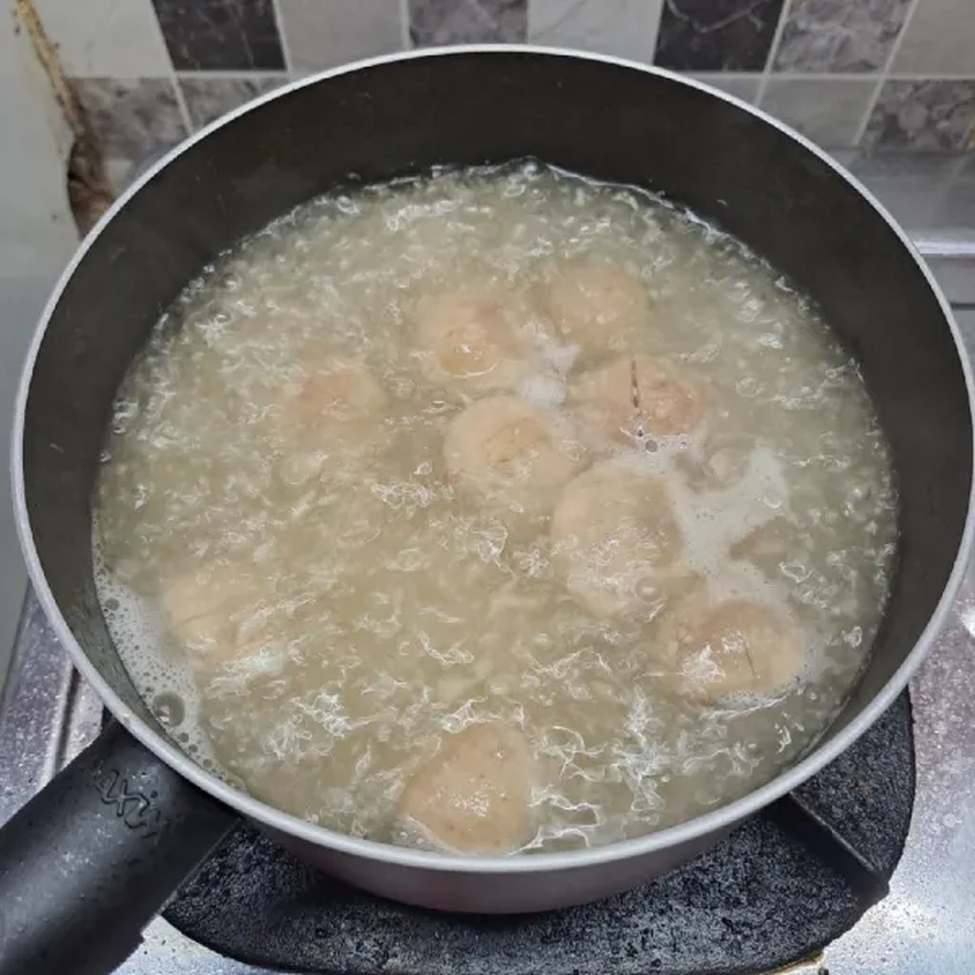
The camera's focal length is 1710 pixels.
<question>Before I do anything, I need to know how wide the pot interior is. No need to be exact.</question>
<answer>Looks like 212 mm.</answer>
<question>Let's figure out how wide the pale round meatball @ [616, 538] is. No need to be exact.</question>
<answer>Approximately 36 mm.</answer>
